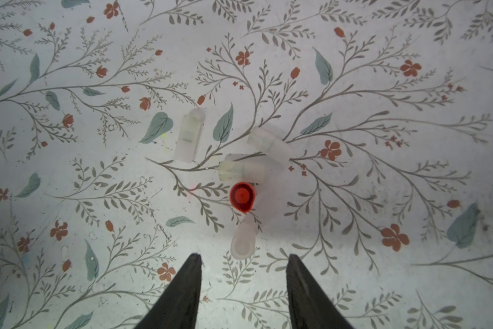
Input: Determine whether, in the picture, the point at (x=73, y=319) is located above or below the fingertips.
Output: In the picture, the point at (x=73, y=319) is below the fingertips.
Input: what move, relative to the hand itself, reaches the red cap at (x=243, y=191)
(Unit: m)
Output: 0.001 meters right, 0.019 meters up and 0.033 meters forward, relative to the hand.
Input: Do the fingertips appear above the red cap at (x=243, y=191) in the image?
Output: No.
